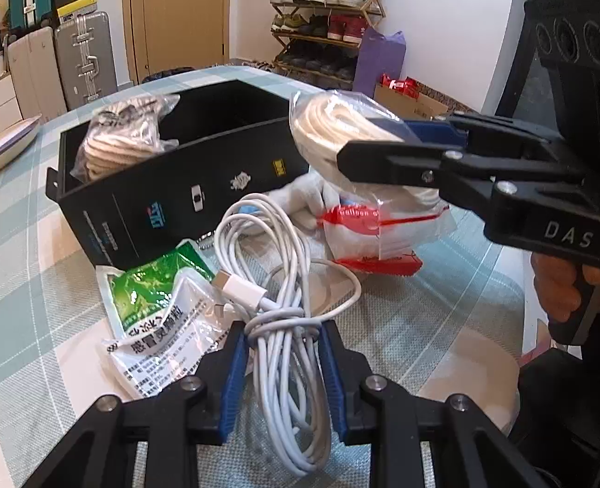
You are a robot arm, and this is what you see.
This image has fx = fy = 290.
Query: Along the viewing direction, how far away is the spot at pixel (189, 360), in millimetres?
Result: 124 mm
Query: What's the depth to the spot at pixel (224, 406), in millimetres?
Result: 70 mm
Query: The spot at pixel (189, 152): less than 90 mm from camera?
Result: Nope
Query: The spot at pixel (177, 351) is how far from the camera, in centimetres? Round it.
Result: 13 cm
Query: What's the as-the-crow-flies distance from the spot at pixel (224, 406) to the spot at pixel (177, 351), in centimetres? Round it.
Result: 7 cm
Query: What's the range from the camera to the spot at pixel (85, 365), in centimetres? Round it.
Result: 12 cm
